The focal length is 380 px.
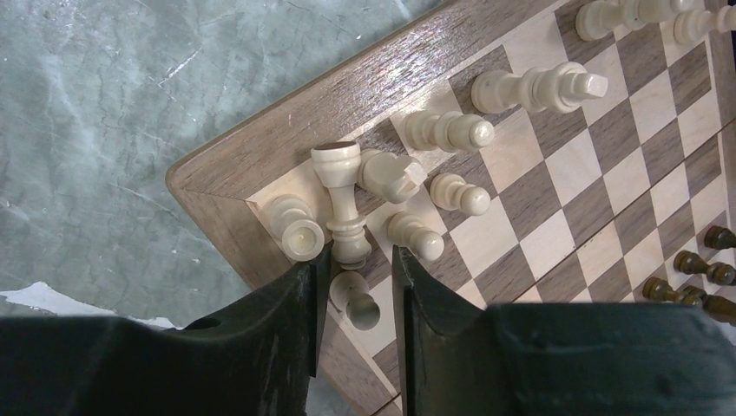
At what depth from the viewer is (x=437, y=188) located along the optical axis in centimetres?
16.0

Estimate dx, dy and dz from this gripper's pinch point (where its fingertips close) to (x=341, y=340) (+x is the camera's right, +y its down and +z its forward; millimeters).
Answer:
(-9, 40, 16)

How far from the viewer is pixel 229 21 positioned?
0.14 m

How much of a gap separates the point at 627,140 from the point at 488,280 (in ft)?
0.36

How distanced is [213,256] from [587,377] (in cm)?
15.9

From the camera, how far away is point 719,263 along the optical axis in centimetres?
23.3

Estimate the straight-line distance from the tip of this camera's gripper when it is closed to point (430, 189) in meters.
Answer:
0.04

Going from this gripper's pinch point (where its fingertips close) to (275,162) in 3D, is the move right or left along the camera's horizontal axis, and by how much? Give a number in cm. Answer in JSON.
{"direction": "left", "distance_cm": 3.1}

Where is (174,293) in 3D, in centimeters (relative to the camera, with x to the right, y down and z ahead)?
(-8.6, 3.7, 16.0)

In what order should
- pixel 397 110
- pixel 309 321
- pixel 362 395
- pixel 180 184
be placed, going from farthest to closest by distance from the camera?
1. pixel 362 395
2. pixel 397 110
3. pixel 180 184
4. pixel 309 321

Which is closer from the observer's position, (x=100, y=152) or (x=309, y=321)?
(x=309, y=321)

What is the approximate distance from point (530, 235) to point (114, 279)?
0.19 meters

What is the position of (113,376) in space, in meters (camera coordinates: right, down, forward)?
(-0.024, 0.015, 0.034)

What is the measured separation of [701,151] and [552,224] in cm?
11.9

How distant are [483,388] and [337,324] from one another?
13.4cm

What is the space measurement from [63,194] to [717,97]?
1.096 feet

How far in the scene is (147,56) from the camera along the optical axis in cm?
13.7

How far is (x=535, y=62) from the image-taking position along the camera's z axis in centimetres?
17.0

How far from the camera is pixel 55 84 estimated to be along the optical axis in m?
0.13

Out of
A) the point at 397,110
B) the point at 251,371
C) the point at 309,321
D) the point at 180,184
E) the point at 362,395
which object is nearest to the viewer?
the point at 251,371

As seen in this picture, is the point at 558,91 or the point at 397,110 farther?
the point at 397,110

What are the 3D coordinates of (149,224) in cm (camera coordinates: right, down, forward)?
(-9.1, 0.7, 15.0)

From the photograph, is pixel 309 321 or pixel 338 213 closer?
pixel 309 321

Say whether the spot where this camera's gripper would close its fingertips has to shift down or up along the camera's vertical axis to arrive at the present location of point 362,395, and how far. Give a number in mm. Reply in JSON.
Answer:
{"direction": "down", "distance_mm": 71}

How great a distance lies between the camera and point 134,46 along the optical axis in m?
0.14

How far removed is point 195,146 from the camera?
0.15m

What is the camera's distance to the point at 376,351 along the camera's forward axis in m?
0.17
